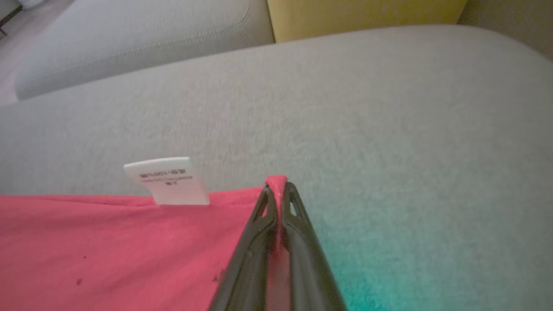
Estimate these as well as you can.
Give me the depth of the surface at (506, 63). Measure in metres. around 0.186 m
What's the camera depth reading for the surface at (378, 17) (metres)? around 0.309 m
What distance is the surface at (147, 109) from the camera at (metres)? around 0.194 m
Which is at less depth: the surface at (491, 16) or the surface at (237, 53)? the surface at (237, 53)
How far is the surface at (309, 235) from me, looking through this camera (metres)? around 0.072 m
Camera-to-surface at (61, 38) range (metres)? around 0.398 m
